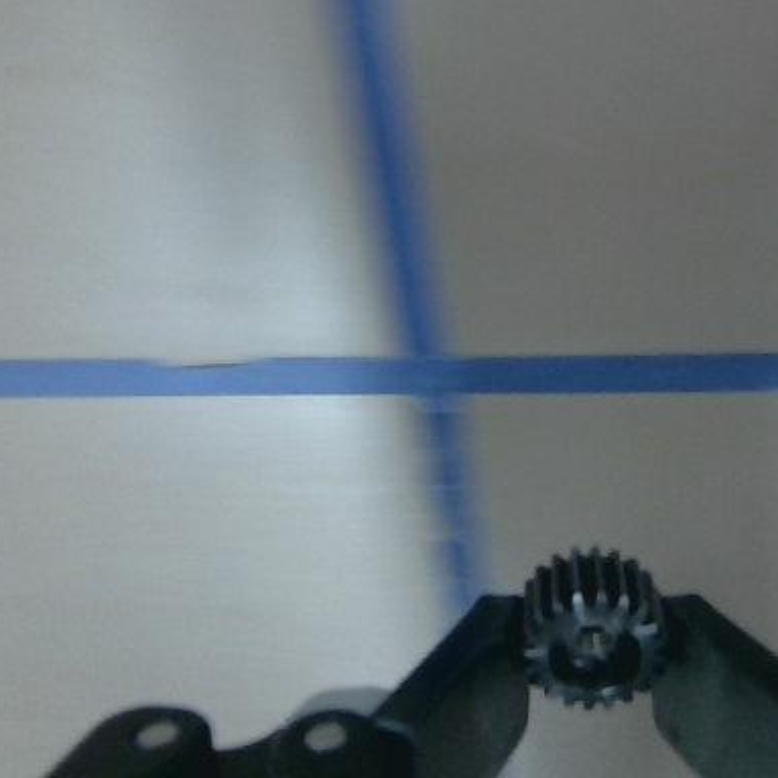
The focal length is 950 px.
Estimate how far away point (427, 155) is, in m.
0.20
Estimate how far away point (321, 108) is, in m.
0.20
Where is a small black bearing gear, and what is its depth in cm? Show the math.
Position in the image: (596, 620)
Edges: (595, 549), (595, 705)
Size in pixels = 705 - 549 = 156 px
Actual size: about 2.2 cm
Depth = focal length * actual size / size in pixels = 950 * 2.2 / 156 = 13.4 cm
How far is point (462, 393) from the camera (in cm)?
22.1
